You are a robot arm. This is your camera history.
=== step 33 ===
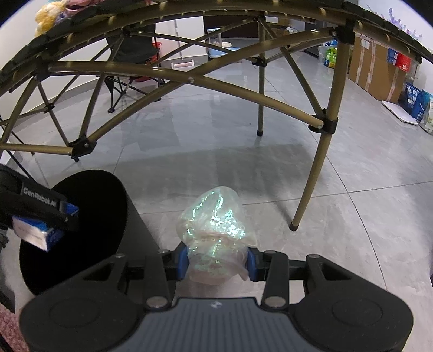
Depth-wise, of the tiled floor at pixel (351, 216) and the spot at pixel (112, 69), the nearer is the spot at pixel (112, 69).
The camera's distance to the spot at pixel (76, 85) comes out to 145.2 cm.
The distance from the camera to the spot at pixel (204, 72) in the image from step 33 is 20.8 cm.
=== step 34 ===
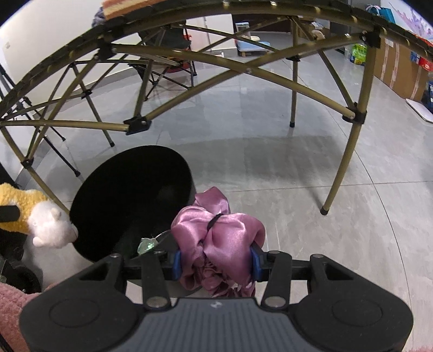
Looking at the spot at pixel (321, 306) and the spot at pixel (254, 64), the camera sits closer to the spot at pixel (321, 306).
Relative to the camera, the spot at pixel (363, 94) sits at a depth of 23.5 cm.
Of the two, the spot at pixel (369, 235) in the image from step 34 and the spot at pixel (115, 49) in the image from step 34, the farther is the spot at pixel (369, 235) in the image from step 34.
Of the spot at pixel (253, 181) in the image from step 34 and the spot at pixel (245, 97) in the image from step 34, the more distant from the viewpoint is the spot at pixel (245, 97) in the image from step 34.
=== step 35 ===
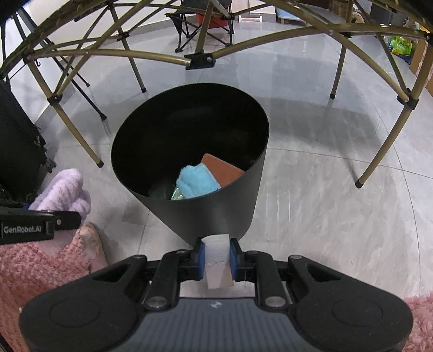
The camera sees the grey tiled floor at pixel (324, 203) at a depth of 46.0 cm.
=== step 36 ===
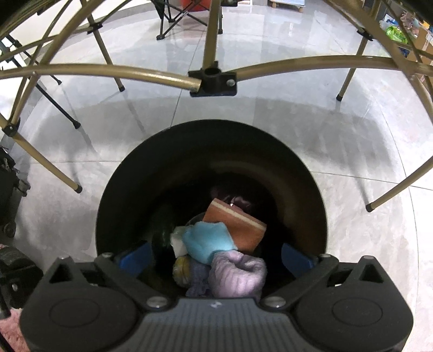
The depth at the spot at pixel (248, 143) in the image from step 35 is 33.7 cm.
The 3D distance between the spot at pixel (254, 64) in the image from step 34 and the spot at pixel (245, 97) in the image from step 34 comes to 78.9 cm.
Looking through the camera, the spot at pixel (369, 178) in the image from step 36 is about 46.5 cm away.
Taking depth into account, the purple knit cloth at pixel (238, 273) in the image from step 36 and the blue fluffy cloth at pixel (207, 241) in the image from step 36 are 7.8 cm apart.
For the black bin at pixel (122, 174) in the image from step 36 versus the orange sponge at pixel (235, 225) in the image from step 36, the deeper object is the orange sponge.
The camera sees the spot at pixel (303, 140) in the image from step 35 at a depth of 55.7 cm.
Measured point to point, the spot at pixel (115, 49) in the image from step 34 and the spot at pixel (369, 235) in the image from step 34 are 69.3 cm apart.
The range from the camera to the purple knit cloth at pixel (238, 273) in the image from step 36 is 21.5 cm.
